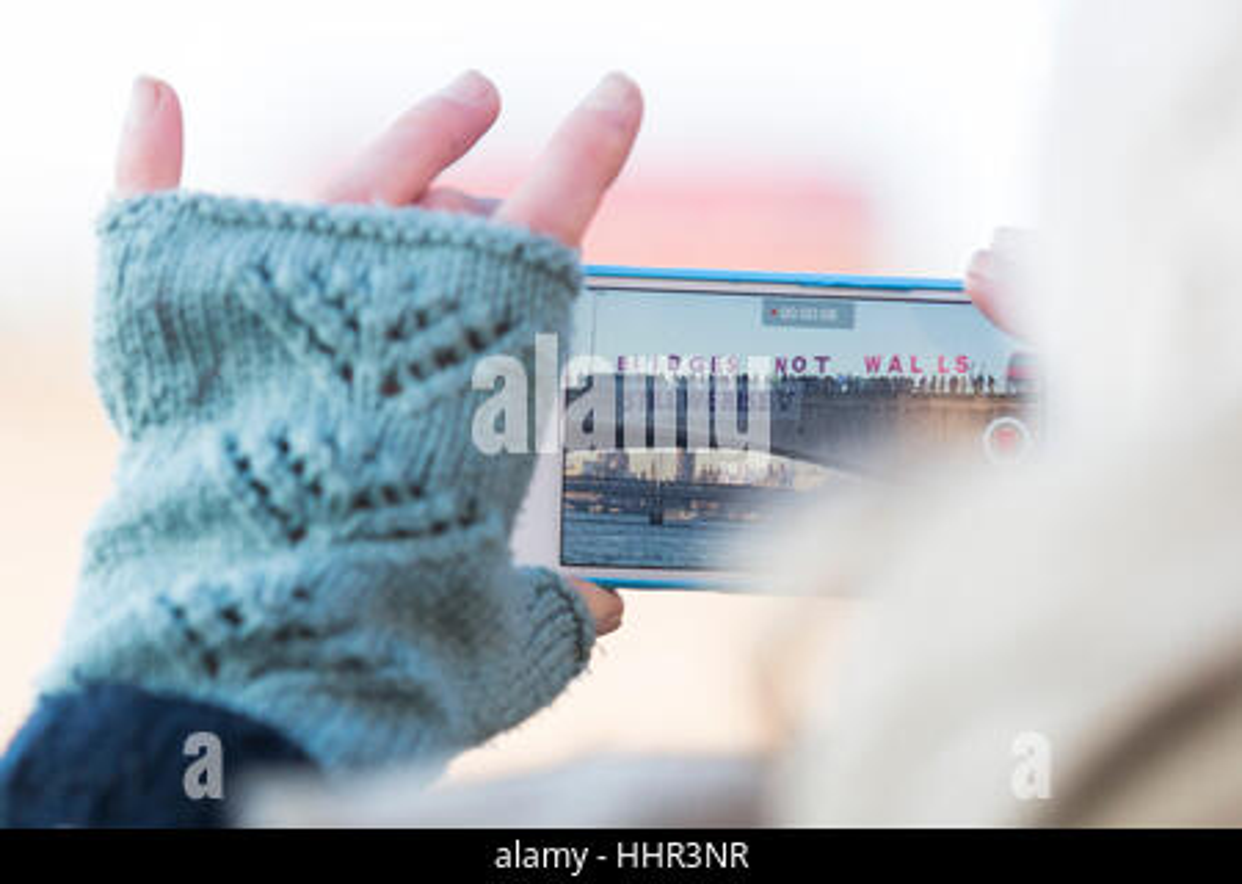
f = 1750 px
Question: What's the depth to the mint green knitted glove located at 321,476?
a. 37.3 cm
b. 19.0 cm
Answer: a

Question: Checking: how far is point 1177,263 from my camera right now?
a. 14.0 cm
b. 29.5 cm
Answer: b

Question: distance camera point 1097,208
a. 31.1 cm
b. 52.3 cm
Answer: a

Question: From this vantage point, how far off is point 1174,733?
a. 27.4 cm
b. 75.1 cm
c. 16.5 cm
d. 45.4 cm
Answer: a

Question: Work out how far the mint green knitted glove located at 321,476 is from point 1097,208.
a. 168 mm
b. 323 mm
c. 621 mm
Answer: a

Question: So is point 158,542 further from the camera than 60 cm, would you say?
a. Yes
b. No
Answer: b

